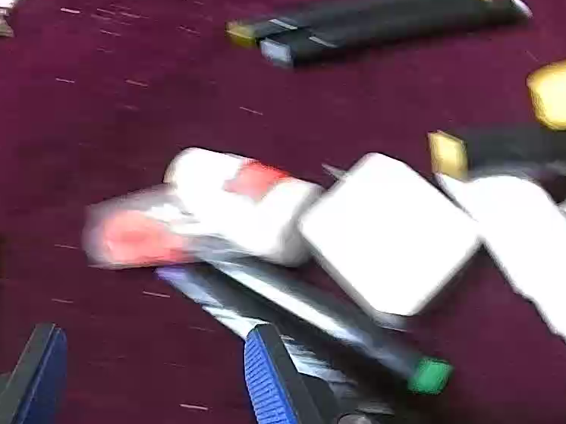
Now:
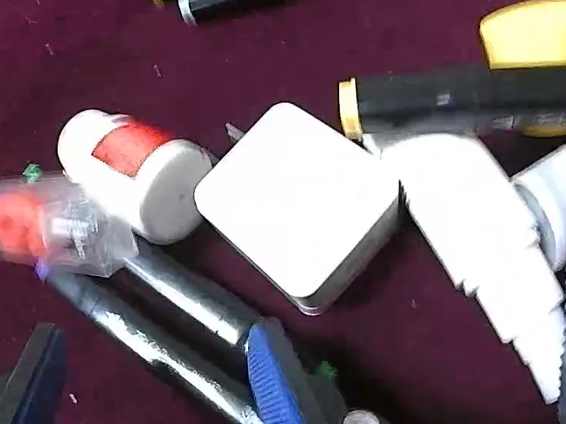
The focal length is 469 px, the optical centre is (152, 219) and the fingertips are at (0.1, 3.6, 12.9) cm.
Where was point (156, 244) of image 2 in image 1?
[283, 266]
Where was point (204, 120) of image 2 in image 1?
[300, 158]
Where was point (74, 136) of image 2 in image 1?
[191, 165]
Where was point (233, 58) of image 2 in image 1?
[320, 103]
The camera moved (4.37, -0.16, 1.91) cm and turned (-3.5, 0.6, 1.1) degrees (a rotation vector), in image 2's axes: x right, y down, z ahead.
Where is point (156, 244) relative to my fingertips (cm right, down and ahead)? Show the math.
In image 1: (283, 266)
Lens distortion: small
Without the rotation = (283, 266) rotated by (3.5, -0.6, -1.1) degrees = (278, 235)
Parallax in x = 278 − 156 = 122 px
Pixels from centre = 278 − 152 = 126 px
Depth = (focal length × move right − pixels from centre × move ahead) ÷ parallax = (469 × 4.37 − 126 × 1.91) ÷ 122 = (2049.53 − 240.66) ÷ 122 = 1808.87 ÷ 122 = 14.8 cm
Right of the camera = (x − centre x) × depth ÷ focal length = (156 − 152) × 14.8 ÷ 469 = 0.1 cm
Down from the camera = (y − centre y) × depth ÷ focal length = (244 − 219) × 14.8 ÷ 469 = 0.8 cm
From the fingertips = (right, down, depth) − fingertips = (0.1, 0.8, 14.8) − (0.1, 3.6, 12.9) = (0.0, -2.8, 1.9) cm
Would the fingertips close on that exact spot? no
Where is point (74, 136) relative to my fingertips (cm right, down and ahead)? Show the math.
In image 1: (191, 165)
Lens distortion: small
Without the rotation = (191, 165) rotated by (3.5, -0.6, -1.1) degrees = (185, 135)
Parallax in x = 185 − 74 = 111 px
Pixels from centre = 185 − 152 = 33 px
Depth = (focal length × move right − pixels from centre × move ahead) ÷ parallax = (469 × 4.37 − 33 × 1.91) ÷ 111 = (2049.53 − 63.03) ÷ 111 = 1986.5 ÷ 111 = 17.9 cm
Right of the camera = (x − centre x) × depth ÷ focal length = (74 − 152) × 17.9 ÷ 469 = -3.0 cm
Down from the camera = (y − centre y) × depth ÷ focal length = (136 − 219) × 17.9 ÷ 469 = -3.2 cm
From the fingertips = (right, down, depth) − fingertips = (-3.0, -3.2, 17.9) − (0.1, 3.6, 12.9) = (-3.1, -6.8, 5.0) cm
Would the fingertips close on that exact spot? no
